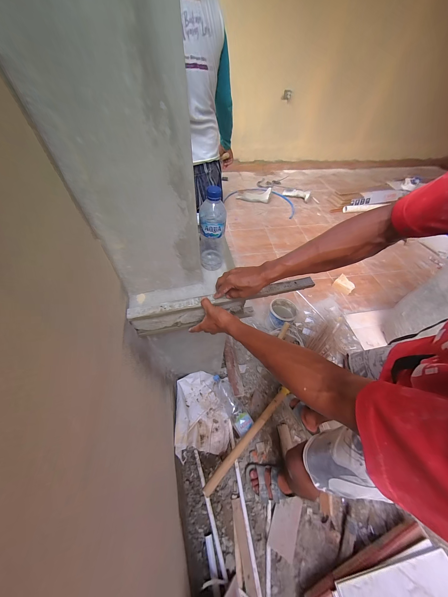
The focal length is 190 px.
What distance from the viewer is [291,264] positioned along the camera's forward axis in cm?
40.8

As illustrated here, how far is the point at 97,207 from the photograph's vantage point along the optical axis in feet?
1.11

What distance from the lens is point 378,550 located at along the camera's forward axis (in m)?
0.67

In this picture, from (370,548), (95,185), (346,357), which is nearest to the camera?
(95,185)

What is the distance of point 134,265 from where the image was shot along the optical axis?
17.91 inches

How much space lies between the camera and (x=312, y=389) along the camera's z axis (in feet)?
0.94

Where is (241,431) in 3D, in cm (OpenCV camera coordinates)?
(7.7, 58.3, 85.4)

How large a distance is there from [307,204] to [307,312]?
1.49 metres

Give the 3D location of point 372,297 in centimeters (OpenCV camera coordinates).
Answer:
(114.6, -0.7, 150.5)

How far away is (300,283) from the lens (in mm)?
538

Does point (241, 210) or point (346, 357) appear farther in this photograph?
point (241, 210)

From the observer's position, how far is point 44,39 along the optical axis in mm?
206

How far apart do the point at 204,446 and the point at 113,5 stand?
118.3cm

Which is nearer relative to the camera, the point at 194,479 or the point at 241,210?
the point at 194,479

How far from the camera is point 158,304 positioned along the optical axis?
493 mm

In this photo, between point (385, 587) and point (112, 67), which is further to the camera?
point (385, 587)

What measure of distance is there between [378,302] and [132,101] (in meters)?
1.82

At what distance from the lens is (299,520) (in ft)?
2.48

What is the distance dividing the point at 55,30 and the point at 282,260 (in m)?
0.43

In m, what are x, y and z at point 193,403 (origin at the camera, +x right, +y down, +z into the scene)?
(-0.154, 0.533, 0.984)

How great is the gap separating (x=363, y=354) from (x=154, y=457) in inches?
32.10

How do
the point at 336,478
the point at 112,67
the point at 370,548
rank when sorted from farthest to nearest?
the point at 370,548 → the point at 336,478 → the point at 112,67

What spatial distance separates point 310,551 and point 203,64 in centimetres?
187.7
